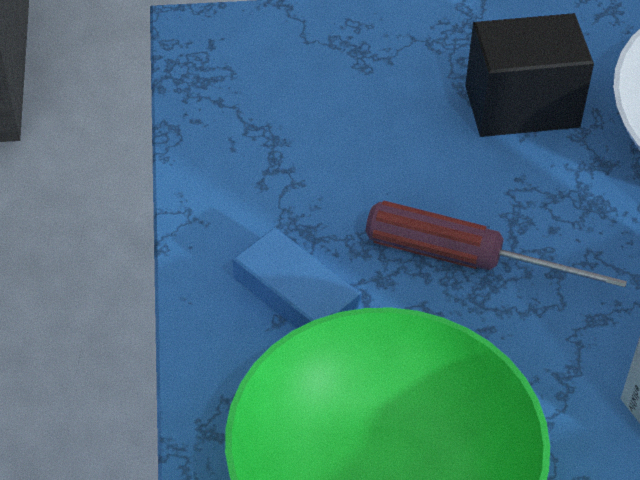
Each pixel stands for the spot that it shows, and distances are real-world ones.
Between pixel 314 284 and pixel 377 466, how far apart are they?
4.05 inches

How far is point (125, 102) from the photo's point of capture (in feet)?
7.114

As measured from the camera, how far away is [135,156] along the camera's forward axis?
209.8 centimetres

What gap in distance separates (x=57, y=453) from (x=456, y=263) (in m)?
1.126

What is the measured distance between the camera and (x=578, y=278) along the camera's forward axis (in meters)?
0.753

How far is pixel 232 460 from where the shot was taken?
633 mm

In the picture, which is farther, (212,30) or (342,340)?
(212,30)

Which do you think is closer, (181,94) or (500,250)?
(500,250)

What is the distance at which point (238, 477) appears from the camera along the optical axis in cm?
63.0

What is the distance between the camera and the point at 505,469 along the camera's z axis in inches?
25.94

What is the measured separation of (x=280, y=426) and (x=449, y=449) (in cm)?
8.1

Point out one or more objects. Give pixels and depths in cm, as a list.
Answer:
- block [293, 280]: 72.8 cm

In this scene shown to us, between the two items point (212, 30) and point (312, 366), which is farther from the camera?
point (212, 30)

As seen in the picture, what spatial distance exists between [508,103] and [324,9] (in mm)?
150

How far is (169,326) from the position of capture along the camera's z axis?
73.1 centimetres

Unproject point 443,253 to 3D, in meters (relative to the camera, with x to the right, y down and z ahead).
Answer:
(0.064, 0.007, 0.747)

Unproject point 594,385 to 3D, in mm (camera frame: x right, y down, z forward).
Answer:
(136, 72, 710)

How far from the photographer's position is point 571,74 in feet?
2.583
